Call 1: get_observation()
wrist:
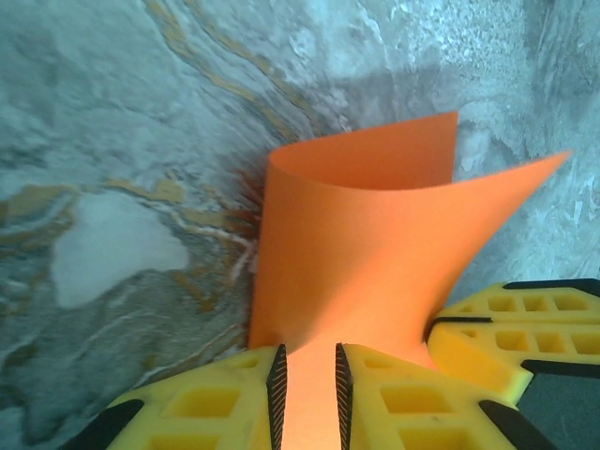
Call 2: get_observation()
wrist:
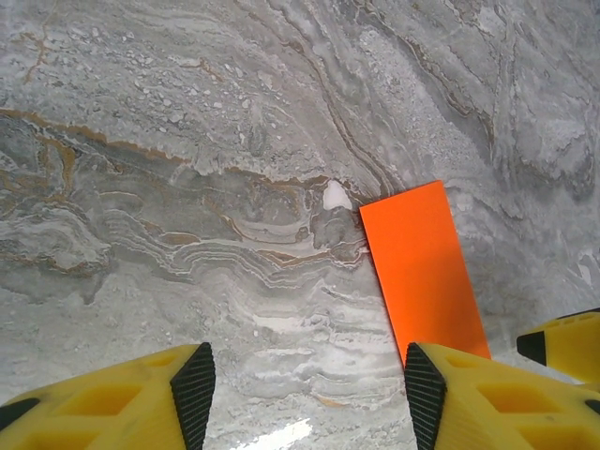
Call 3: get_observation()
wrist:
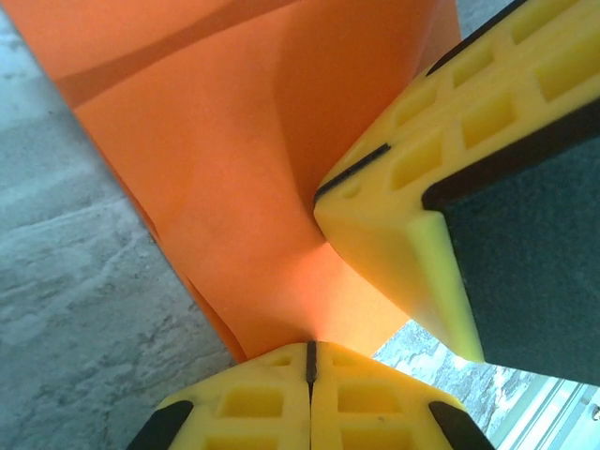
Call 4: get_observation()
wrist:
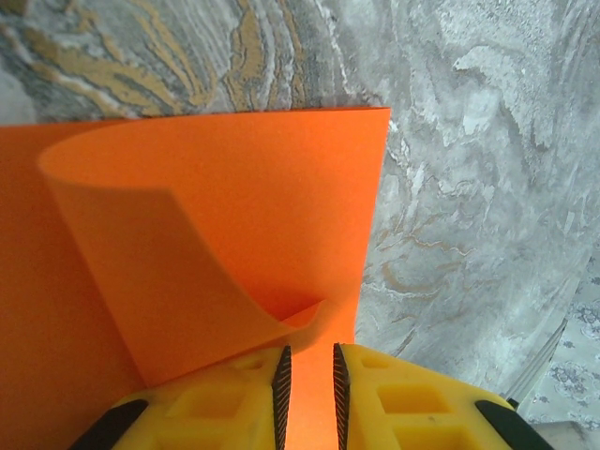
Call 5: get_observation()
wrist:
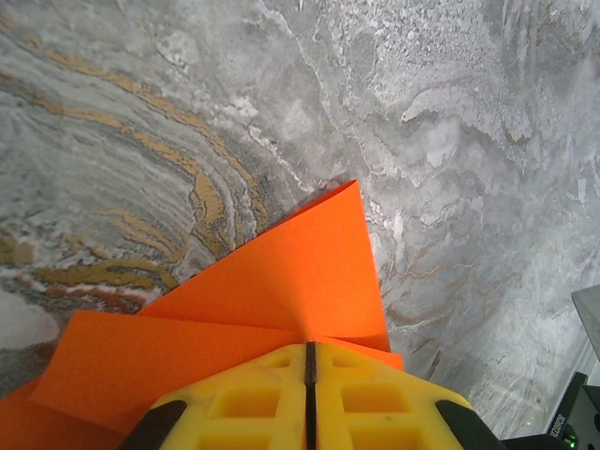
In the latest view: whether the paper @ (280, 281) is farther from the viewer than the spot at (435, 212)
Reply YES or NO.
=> NO
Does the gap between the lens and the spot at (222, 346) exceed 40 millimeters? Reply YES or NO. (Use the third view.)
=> YES
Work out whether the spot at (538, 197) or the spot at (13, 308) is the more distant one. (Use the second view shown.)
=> The spot at (538, 197)
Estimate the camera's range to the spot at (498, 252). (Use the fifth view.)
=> 183 millimeters
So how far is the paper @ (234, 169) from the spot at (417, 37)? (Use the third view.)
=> 58 millimeters
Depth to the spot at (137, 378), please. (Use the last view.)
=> 64 millimeters
